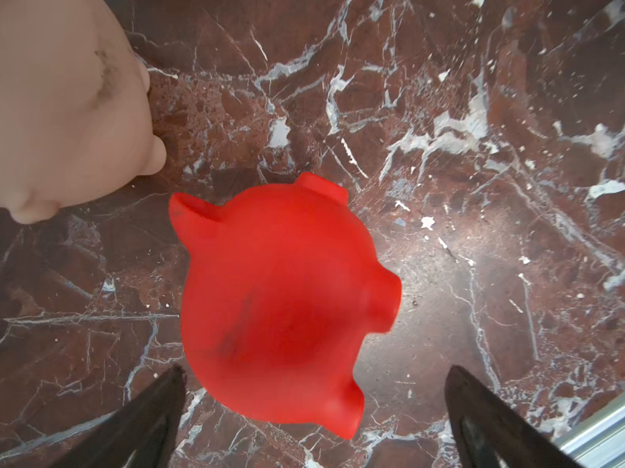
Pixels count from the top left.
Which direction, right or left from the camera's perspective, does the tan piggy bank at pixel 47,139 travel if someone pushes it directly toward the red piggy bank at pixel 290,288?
Right

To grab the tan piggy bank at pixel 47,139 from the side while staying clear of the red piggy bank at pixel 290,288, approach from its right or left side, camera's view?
Left

